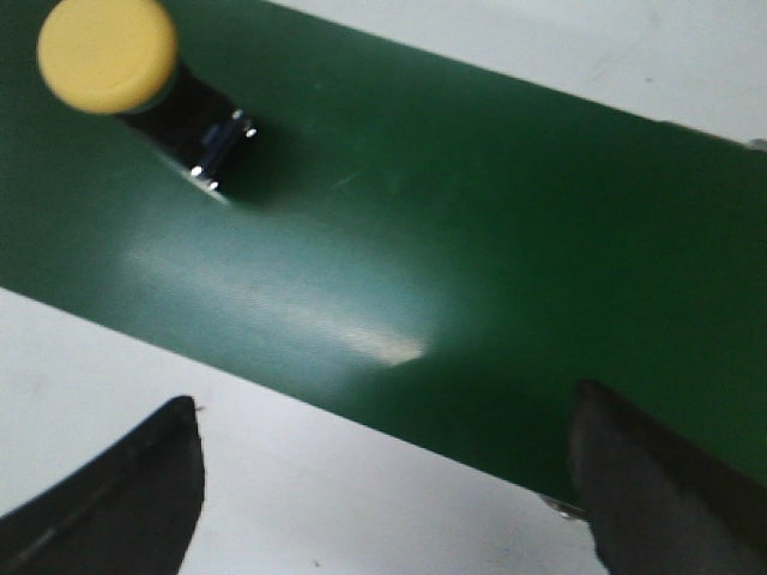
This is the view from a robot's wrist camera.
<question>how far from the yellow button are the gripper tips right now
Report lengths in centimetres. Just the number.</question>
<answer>12.1</answer>
